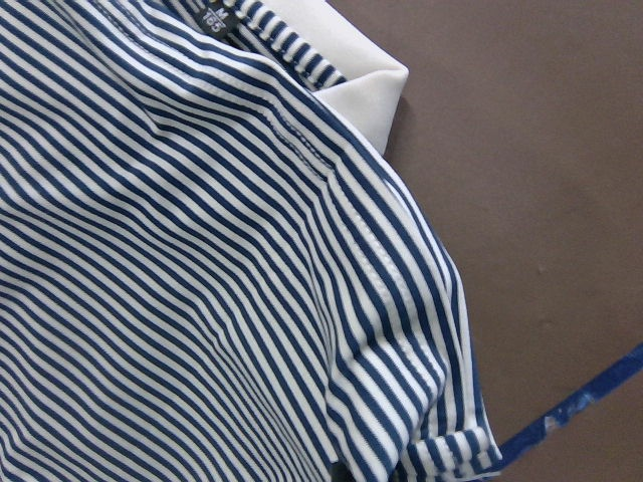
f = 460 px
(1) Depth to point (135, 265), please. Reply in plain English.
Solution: Along the camera's viewing axis, point (135, 265) is 21.2 centimetres out.
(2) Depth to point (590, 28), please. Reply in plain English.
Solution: Along the camera's viewing axis, point (590, 28) is 19.7 centimetres out.
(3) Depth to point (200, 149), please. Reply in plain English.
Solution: Along the camera's viewing axis, point (200, 149) is 19.3 centimetres out.
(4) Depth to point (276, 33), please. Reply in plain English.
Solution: Along the camera's viewing axis, point (276, 33) is 19.6 centimetres out.
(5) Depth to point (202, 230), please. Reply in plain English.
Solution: Along the camera's viewing axis, point (202, 230) is 19.7 centimetres out.
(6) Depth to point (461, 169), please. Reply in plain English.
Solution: Along the camera's viewing axis, point (461, 169) is 20.3 centimetres out.
